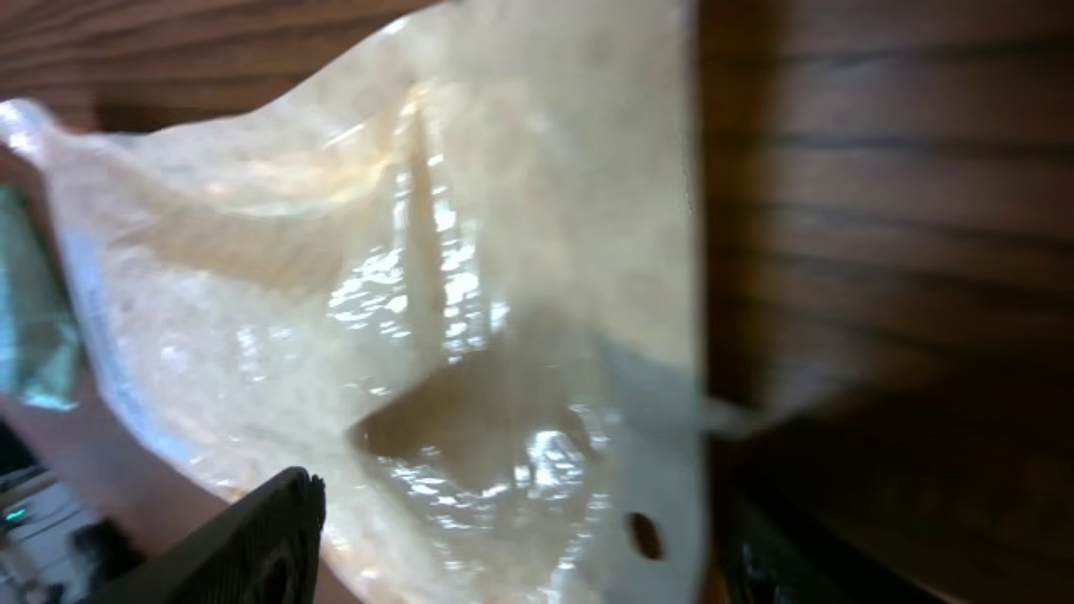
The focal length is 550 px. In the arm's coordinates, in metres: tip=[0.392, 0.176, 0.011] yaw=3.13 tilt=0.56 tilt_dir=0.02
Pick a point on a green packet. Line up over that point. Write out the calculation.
Green packet: pixel (39, 329)
Spot straight below the gripper: (555, 470)
Error right in the image ≈ -0.323 m
Error up in the image ≈ -0.068 m (measured parallel to the ground, though from here the point appears above the landing spot)
Image right, in the arm's axes = (cos(yaw), sin(yaw)) = (cos(3.13), sin(3.13)) = (-1.000, 0.012)
Image up, in the arm's axes = (-sin(yaw), cos(yaw)) = (-0.012, -1.000)
Move = error right × image right + error up × image up = -0.323 × (-1.000, 0.012) + (-0.068) × (-0.012, -1.000) = (0.324, 0.064) m
New position = tip + move = (0.392, 0.176) + (0.324, 0.064) = (0.716, 0.240) m
Length of the move = √(0.324² + 0.064²) = 0.330 m
Lined up before moving (within 0.02 m)? 0.330 ≥ 0.02, so no
